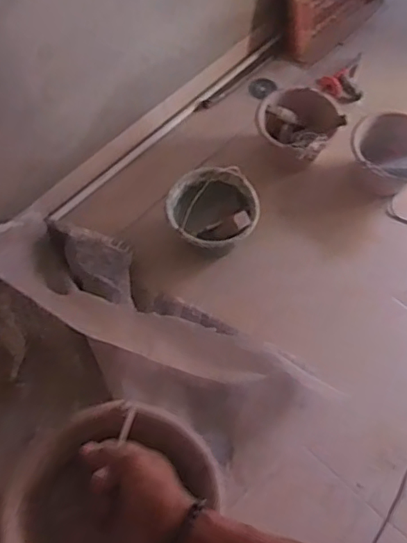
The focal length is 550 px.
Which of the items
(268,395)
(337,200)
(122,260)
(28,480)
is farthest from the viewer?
(337,200)

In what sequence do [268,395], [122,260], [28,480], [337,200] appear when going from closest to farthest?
1. [28,480]
2. [268,395]
3. [122,260]
4. [337,200]

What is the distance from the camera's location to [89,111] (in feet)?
5.02

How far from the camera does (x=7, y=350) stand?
1.36 metres

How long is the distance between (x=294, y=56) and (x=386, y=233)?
70.9 centimetres

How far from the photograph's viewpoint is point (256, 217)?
148.7cm

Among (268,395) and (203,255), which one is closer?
(268,395)

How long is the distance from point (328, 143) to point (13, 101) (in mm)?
844

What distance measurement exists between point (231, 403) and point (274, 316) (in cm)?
29.7

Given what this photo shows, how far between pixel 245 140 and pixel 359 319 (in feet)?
2.08

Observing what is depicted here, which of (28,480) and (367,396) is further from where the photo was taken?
(367,396)

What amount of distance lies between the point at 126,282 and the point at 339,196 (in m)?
0.68

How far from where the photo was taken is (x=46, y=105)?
138.3 centimetres

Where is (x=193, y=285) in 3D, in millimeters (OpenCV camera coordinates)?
(-27, 38, 1530)

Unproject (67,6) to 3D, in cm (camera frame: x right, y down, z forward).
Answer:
(-30.1, -58.9, 126.5)

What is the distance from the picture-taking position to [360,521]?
1.24m

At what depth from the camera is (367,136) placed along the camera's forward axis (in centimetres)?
156.0

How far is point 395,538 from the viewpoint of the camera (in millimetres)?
1238

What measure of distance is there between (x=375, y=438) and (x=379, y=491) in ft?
0.42

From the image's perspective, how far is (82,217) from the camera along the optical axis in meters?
1.69

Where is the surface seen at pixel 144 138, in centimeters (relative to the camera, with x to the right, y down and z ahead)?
(-18.2, -41.5, 175.3)

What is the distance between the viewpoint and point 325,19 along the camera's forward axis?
1.87 meters
